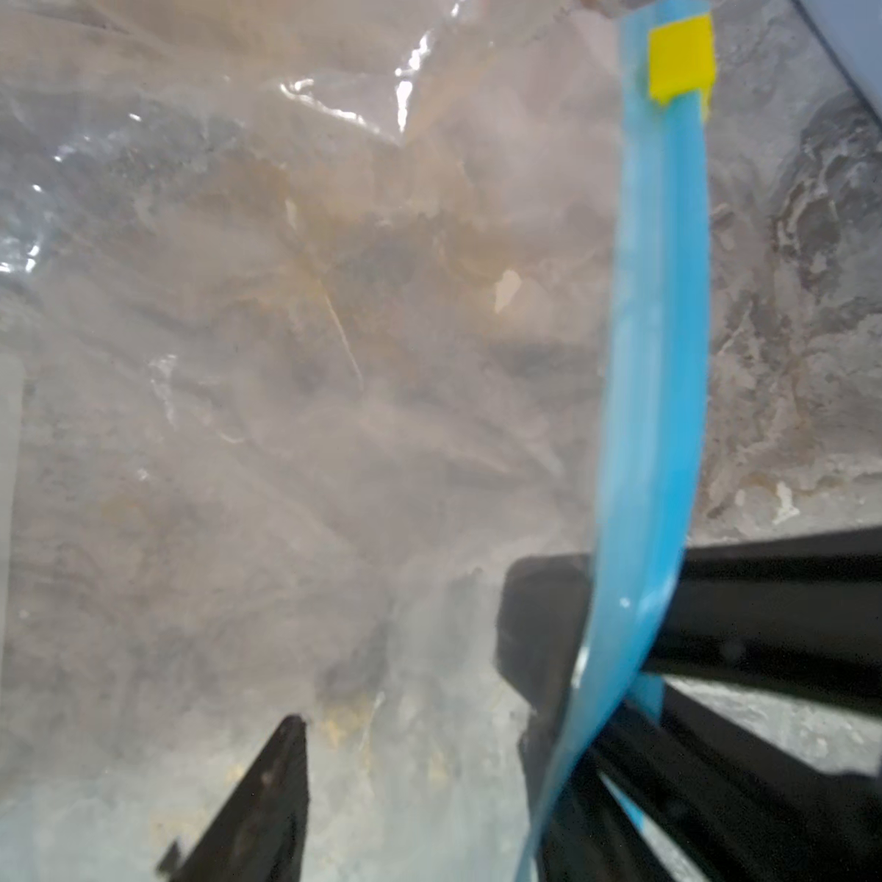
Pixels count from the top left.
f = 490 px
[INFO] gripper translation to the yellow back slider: Right 3.8 cm / up 10.2 cm / forward 2.6 cm.
